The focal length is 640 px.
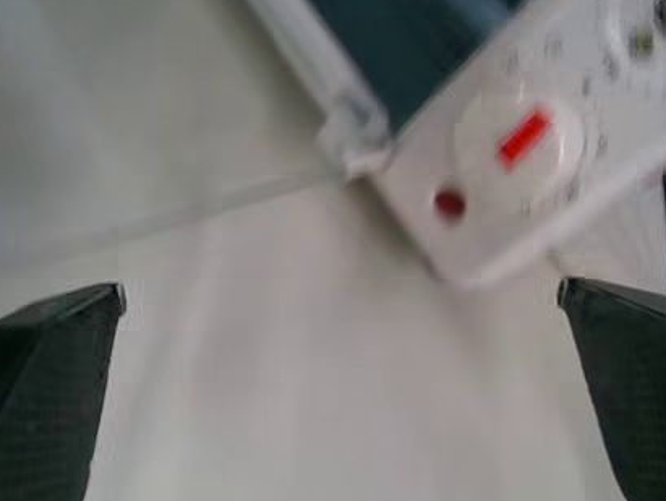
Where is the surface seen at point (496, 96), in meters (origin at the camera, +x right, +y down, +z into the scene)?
(0.058, -0.055, 0.230)

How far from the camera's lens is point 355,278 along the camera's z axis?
26.5cm

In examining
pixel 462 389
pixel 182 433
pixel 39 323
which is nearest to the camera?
pixel 39 323

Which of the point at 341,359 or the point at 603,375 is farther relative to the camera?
the point at 341,359

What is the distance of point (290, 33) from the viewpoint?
260 mm

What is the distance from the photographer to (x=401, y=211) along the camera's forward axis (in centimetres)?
26.5

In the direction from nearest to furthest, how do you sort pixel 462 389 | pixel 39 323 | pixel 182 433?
1. pixel 39 323
2. pixel 182 433
3. pixel 462 389

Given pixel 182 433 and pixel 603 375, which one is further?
pixel 182 433

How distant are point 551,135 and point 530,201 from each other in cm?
2.4

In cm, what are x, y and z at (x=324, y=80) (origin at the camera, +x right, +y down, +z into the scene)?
(-0.3, -6.9, 26.1)

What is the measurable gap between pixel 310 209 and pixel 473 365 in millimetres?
95

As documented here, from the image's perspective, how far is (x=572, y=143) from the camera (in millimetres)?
215

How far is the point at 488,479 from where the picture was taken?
0.24 m

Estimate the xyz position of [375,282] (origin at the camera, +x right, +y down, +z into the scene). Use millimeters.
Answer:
(18, 14, 268)

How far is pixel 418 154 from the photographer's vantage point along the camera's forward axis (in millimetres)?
254

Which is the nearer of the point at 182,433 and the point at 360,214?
the point at 182,433

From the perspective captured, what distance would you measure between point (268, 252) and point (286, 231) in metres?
0.01

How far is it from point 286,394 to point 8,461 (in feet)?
0.51

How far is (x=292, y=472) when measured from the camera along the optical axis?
7.94 inches

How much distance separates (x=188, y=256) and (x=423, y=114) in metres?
0.10

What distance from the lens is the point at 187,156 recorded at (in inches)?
9.87

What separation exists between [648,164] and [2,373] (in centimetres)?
20.0

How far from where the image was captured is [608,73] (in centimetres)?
20.5
